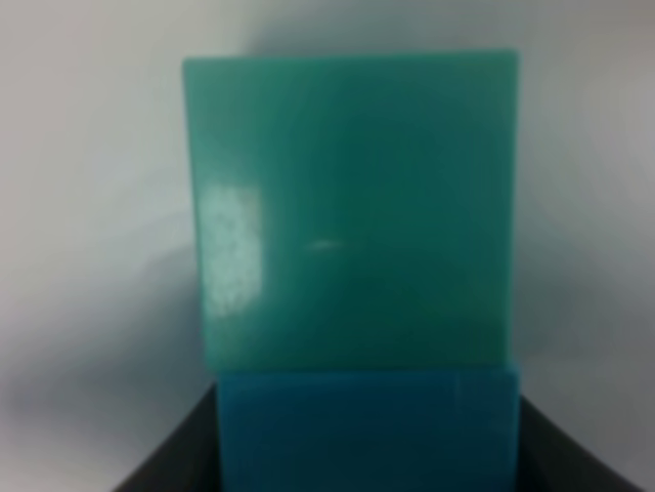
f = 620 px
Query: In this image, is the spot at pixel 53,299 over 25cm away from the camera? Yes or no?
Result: no
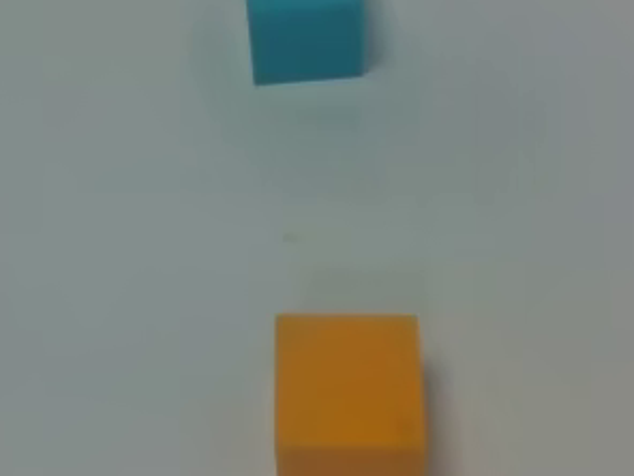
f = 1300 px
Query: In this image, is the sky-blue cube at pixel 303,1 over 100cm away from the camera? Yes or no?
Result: no
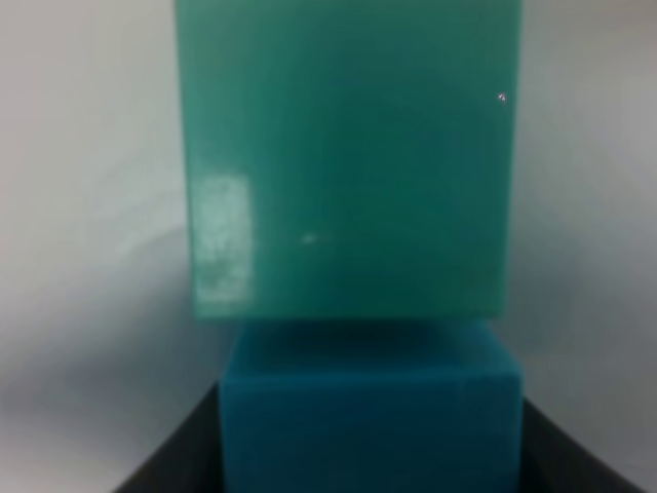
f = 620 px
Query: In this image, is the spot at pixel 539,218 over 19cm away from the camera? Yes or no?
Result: no
